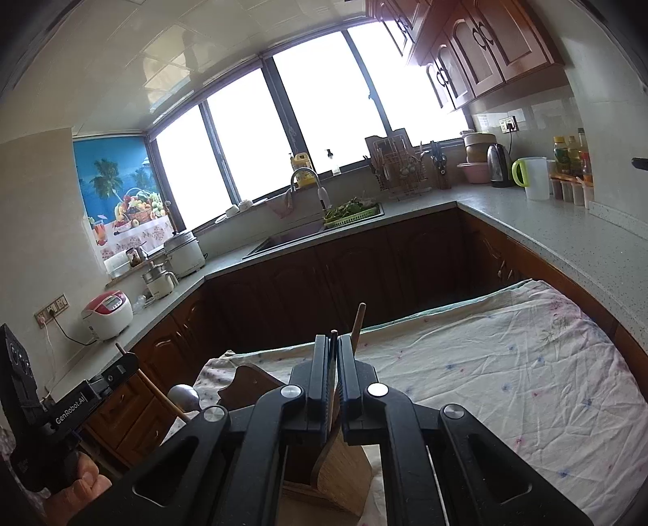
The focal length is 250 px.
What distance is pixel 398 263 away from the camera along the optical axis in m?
1.154

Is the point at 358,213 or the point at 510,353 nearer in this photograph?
the point at 510,353

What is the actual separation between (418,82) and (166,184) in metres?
2.313

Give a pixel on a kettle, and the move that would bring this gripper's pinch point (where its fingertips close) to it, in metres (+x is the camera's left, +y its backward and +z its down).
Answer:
(497,164), offset (-0.818, -0.793, -0.587)

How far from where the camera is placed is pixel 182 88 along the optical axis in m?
1.356

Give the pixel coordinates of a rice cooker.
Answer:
(107, 316)

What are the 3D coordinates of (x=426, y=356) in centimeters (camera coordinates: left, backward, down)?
(-15.3, -35.9, 12.4)

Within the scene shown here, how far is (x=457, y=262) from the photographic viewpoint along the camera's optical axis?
109.0 cm

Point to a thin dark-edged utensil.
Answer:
[333, 343]

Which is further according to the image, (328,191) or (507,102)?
(328,191)

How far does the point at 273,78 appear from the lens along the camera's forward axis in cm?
143.7

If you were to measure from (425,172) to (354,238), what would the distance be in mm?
634

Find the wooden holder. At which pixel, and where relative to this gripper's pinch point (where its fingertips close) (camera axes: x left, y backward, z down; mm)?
(339, 474), offset (-7, -18, 113)

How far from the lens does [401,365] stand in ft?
1.190

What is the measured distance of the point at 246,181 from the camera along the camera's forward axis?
1847 millimetres

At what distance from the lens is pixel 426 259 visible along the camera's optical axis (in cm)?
111.8

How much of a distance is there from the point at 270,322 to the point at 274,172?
1142mm

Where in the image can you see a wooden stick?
(359, 324)

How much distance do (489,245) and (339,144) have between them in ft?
4.265

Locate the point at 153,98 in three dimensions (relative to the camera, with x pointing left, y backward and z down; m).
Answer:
(1.429, -1.230, -1.454)

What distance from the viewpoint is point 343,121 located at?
60.69 inches

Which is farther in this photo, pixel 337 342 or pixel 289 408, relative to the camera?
pixel 337 342
